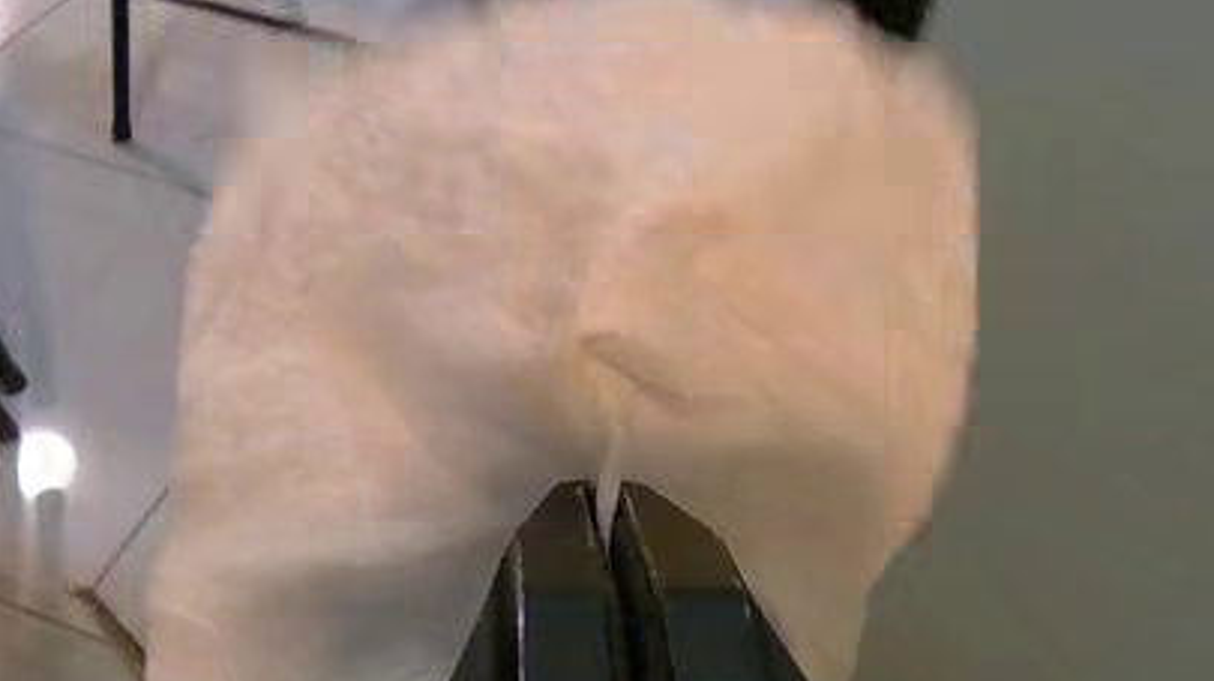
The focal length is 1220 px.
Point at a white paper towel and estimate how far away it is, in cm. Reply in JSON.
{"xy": [609, 229], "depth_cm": 11.0}
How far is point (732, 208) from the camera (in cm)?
11.1
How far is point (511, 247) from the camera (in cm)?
11.4
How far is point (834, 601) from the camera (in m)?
0.122
